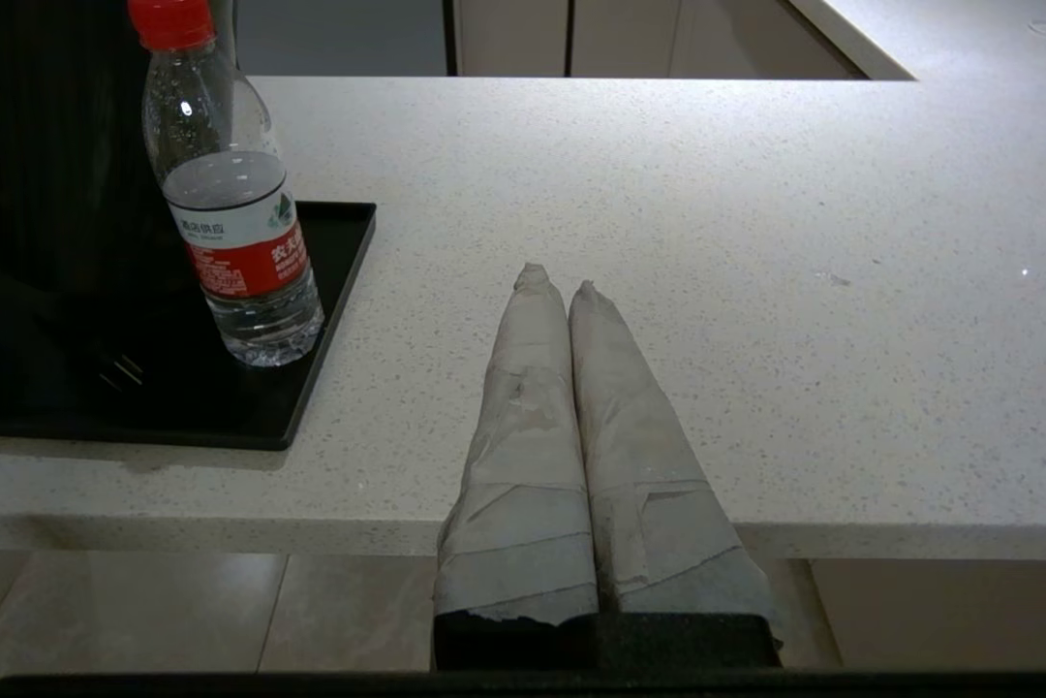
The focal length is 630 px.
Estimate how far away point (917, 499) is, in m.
0.337
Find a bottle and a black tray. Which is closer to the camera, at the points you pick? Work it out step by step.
Bottle: pixel (214, 153), depth: about 30.9 cm
Black tray: pixel (8, 386), depth: about 39.0 cm
Comparison: 30.9 < 39.0
Closer to the camera: bottle
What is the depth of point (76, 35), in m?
0.314
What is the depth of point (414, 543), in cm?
33.7
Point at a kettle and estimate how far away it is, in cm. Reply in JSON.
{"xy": [42, 83], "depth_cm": 32.3}
